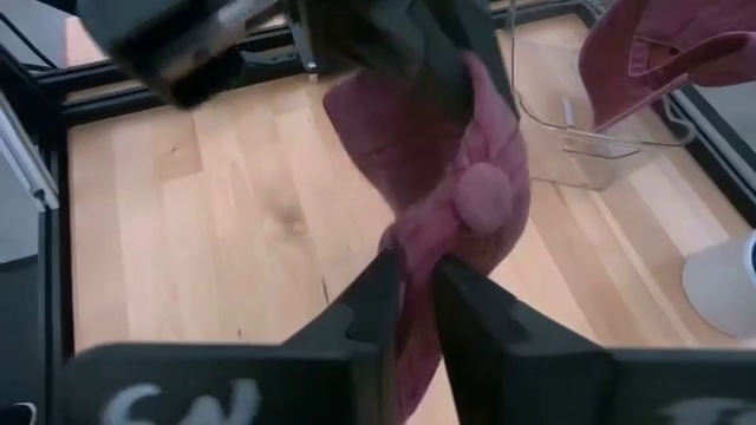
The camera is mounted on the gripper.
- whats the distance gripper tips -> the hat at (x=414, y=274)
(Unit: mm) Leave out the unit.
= 5
